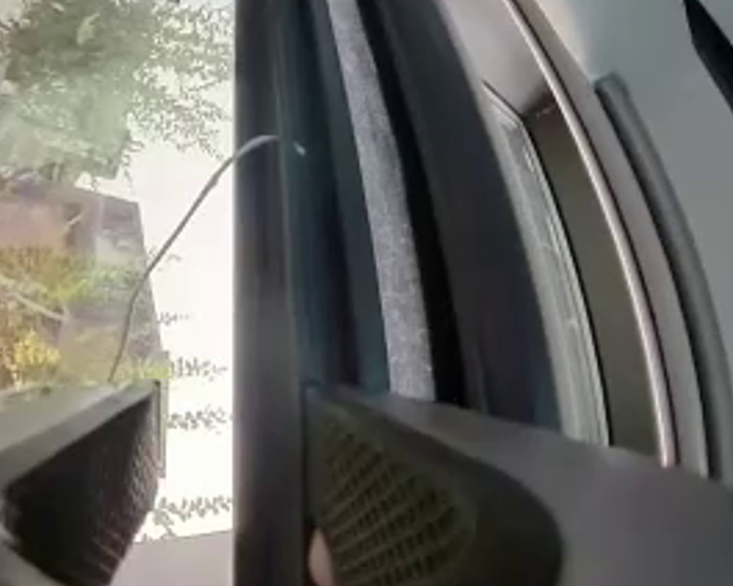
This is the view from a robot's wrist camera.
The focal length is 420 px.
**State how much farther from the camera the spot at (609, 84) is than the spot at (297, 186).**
23.2 inches

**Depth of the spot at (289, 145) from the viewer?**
4.9 inches

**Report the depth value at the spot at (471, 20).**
21.5 inches

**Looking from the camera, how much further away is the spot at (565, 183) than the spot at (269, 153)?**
26.0 inches

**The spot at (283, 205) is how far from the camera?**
4.8 inches

